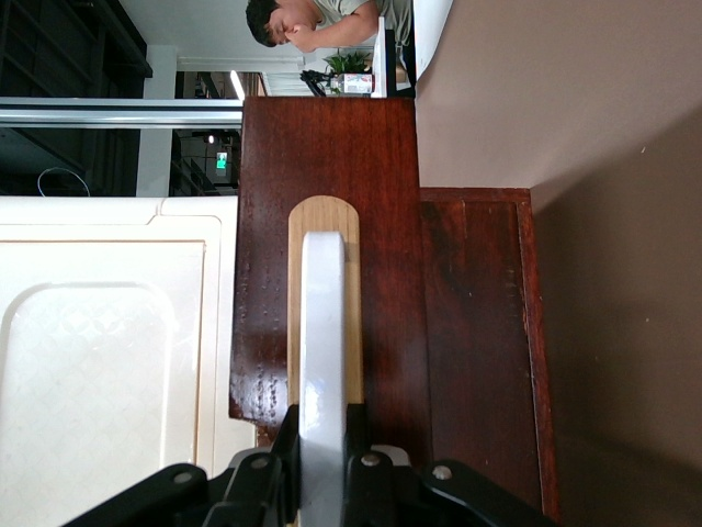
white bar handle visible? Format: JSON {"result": true}
